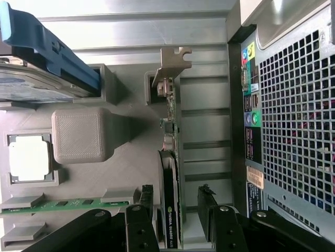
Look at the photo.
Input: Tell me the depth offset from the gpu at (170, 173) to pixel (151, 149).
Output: around 7.7 cm
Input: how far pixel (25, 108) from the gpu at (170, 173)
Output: around 18.3 cm
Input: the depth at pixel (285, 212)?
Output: around 17.6 cm
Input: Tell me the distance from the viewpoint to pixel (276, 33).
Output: around 18.0 cm
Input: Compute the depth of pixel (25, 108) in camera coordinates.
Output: around 23.0 cm
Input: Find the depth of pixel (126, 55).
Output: around 24.8 cm
